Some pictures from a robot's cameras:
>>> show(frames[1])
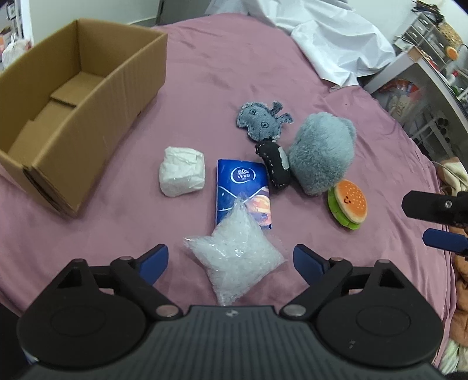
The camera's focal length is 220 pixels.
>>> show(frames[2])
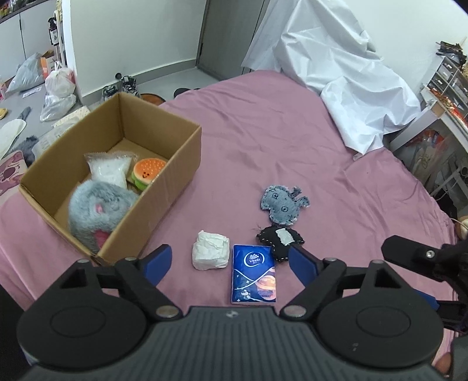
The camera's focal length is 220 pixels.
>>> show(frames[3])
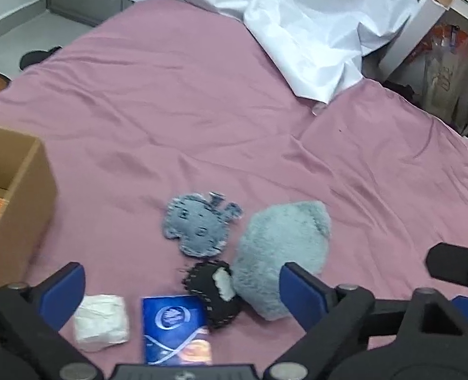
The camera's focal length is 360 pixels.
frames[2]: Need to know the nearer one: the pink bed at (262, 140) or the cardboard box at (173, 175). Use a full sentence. Between the cardboard box at (173, 175) and the pink bed at (262, 140), the nearer to the camera turns out to be the cardboard box.
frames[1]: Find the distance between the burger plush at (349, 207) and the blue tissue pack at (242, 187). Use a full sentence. The segment joining the burger plush at (349, 207) and the blue tissue pack at (242, 187) has a length of 4.9 inches.
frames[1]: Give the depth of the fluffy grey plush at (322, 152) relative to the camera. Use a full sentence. The distance from the camera to the fluffy grey plush at (322, 152) comes out to 7.8 inches.
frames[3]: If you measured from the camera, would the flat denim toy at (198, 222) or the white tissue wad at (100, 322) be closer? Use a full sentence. Of the flat denim toy at (198, 222) and the white tissue wad at (100, 322), nearest the camera position is the white tissue wad.
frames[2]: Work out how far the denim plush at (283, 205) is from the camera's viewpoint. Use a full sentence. The distance between the lens and the denim plush at (283, 205) is 12.1 inches.
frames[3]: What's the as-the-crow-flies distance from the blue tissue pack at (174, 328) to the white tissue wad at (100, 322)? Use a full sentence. Taking depth into account, the blue tissue pack at (174, 328) and the white tissue wad at (100, 322) are 2.2 inches apart.
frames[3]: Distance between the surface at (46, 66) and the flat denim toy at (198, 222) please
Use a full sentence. As the crow flies, the surface at (46, 66) to the flat denim toy at (198, 222) is 12.7 inches.
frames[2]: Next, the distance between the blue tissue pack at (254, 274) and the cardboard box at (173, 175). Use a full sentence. distance from the blue tissue pack at (254, 274) to the cardboard box at (173, 175) is roughly 5.8 inches
